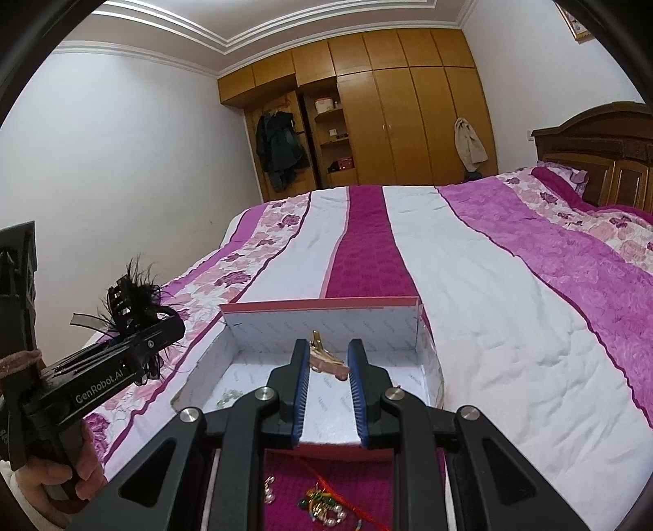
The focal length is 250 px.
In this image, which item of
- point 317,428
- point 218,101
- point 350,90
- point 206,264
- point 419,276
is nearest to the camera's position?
point 317,428

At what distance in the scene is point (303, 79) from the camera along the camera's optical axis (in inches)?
80.23

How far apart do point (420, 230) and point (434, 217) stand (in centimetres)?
17.4

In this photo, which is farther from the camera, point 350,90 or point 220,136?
point 220,136

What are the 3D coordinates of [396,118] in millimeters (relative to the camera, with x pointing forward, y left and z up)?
(2069, -711, 1675)

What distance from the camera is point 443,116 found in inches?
76.57

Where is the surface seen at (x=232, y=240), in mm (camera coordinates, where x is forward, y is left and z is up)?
(1160, 464, 214)

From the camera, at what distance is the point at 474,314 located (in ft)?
1.090

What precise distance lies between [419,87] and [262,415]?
2.892 metres

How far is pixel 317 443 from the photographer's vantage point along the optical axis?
0.169 m

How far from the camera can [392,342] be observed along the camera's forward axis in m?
0.312

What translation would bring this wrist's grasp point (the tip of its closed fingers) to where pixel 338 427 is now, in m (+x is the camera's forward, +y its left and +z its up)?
(0.096, -0.010, -0.110)

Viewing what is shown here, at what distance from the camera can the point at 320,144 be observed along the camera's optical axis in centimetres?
269.6

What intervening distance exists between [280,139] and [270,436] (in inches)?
124.53

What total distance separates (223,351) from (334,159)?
2924 mm

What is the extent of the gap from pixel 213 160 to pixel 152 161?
2.777 ft

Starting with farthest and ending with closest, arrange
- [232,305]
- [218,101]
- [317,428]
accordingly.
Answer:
[218,101] > [232,305] > [317,428]

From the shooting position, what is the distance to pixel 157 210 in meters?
1.616

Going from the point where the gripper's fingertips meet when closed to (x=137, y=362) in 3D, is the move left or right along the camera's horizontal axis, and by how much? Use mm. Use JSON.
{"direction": "left", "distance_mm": 101}

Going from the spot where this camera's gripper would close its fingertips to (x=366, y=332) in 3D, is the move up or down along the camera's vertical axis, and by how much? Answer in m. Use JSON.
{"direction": "down", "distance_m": 0.025}

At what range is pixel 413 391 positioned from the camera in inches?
9.69

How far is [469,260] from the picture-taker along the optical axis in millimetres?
503

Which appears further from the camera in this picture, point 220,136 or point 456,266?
point 220,136

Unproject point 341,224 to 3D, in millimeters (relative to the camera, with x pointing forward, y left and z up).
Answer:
(1031, -61, 251)

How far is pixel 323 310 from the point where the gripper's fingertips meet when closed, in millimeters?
178

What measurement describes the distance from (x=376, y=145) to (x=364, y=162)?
223 millimetres

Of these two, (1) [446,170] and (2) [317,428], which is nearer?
(2) [317,428]
